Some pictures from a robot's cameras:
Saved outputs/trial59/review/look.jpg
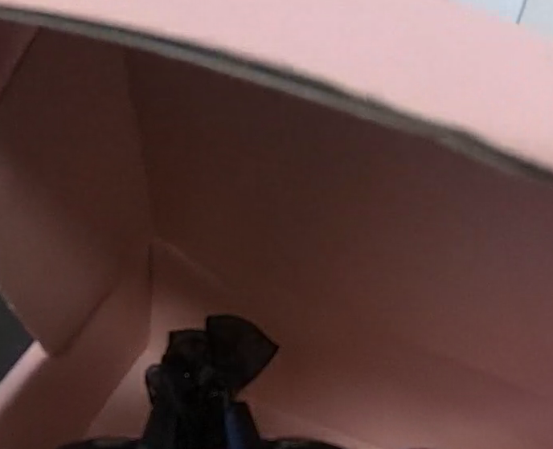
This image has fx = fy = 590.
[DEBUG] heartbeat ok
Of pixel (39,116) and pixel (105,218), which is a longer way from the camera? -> Pixel (105,218)
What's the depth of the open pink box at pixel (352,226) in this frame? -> 14.1 centimetres
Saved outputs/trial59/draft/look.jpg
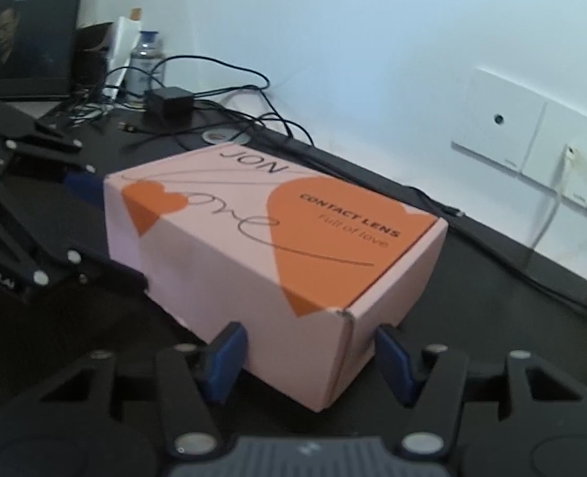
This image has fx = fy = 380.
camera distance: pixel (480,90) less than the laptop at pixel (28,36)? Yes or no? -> Yes
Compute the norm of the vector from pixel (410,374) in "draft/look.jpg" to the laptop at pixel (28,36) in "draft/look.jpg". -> 76.4 centimetres
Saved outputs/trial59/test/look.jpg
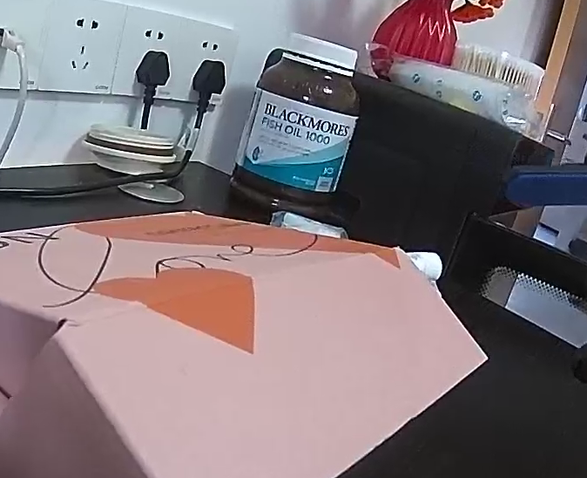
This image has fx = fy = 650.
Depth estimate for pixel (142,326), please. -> 13.5 centimetres
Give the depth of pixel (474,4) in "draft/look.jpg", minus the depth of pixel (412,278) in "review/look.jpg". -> 17.8 centimetres
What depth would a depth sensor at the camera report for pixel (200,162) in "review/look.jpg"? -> 13.9 centimetres
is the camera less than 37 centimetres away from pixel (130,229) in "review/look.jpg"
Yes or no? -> Yes
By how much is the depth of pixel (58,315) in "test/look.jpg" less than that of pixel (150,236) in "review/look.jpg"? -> 4.1 centimetres
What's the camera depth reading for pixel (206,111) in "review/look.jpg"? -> 12.5 centimetres
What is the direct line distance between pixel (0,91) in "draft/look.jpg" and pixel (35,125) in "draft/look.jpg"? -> 53.0 centimetres
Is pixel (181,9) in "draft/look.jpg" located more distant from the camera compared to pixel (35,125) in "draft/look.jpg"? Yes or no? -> Yes
